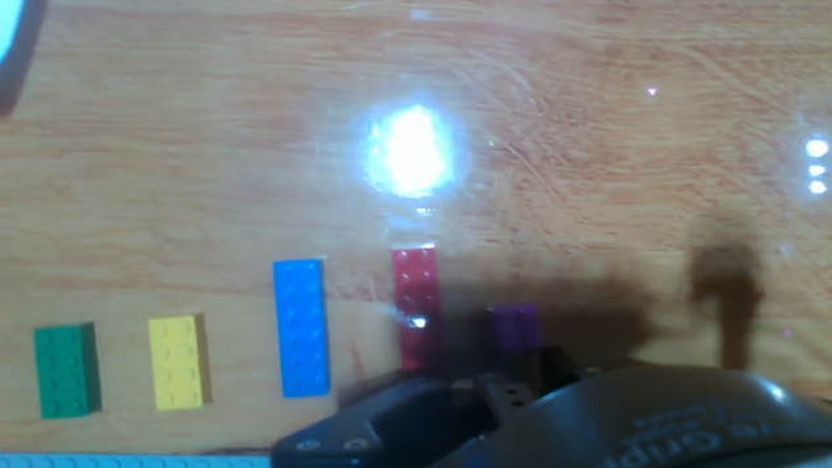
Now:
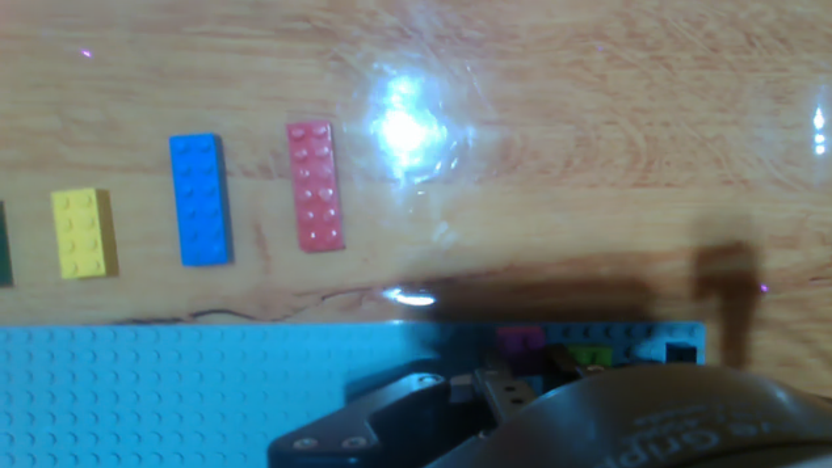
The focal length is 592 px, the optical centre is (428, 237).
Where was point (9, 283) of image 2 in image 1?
[98, 408]
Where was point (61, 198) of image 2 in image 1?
[158, 326]
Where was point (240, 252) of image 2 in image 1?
[337, 379]
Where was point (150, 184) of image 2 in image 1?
[246, 305]
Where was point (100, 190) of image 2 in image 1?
[197, 316]
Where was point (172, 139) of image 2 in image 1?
[276, 264]
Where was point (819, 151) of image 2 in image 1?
out of view
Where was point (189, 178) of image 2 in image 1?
[292, 305]
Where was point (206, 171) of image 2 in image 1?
[310, 298]
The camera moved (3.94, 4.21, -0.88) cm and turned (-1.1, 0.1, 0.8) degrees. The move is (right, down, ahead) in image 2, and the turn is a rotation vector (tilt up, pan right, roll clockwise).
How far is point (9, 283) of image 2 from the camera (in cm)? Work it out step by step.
In image 1: (98, 408)
Lens distortion: small
Without the rotation = (98, 408) rotated by (1.1, -0.1, -0.8) degrees = (101, 400)
Shift in y = 400 - 283 = 117 px
Pixels from centre = 400 - 237 = 163 px
Depth = (focal length * move down - pixels from centre * move ahead) / shift = (592 * 4.21 - 163 * (-0.88)) / 117 = (2492.32 - (-143.44)) / 117 = 2635.76 / 117 = 22.5 cm
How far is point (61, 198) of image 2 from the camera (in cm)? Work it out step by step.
In image 1: (158, 326)
Lens distortion: small
Without the rotation = (158, 326) rotated by (1.1, -0.1, -0.8) degrees = (159, 318)
Shift in y = 318 - 198 = 120 px
Pixels from centre = 318 - 237 = 81 px
Depth = (focal length * move down - pixels from centre * move ahead) / shift = (592 * 4.21 - 81 * (-0.88)) / 120 = (2492.32 - (-71.28)) / 120 = 2563.6 / 120 = 21.4 cm
